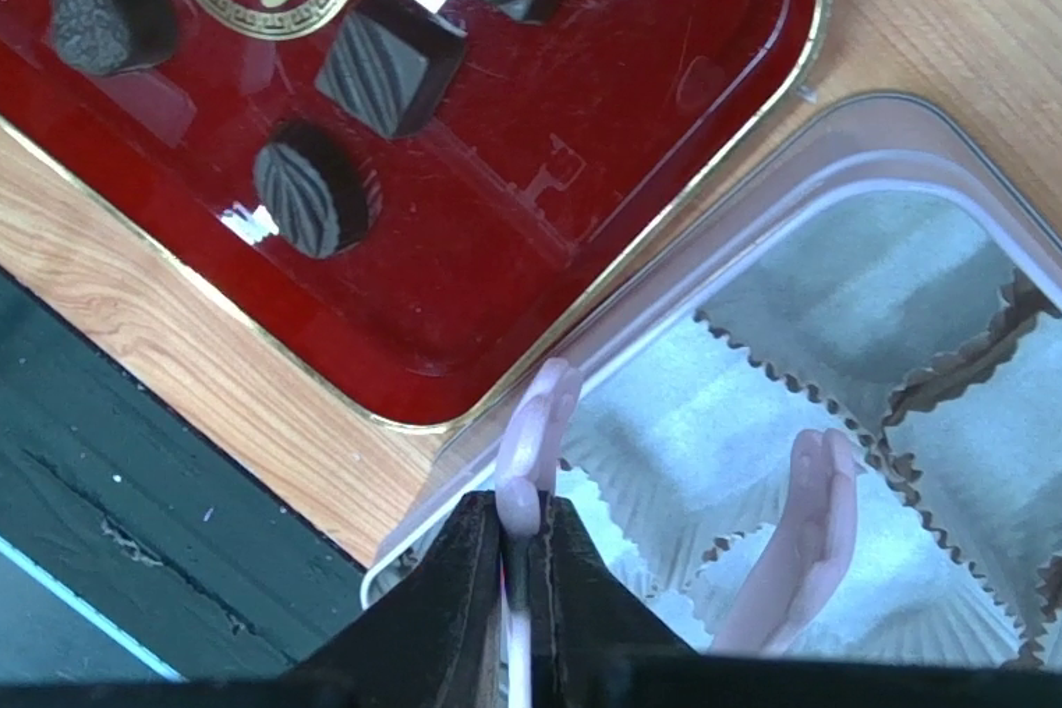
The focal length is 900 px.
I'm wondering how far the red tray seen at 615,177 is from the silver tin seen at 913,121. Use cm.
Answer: 7 cm
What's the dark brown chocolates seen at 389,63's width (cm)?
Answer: 3 cm
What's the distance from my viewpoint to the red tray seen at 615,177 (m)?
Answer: 0.22 m
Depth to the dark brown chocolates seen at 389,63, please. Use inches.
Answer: 8 in
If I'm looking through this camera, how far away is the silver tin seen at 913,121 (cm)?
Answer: 18 cm
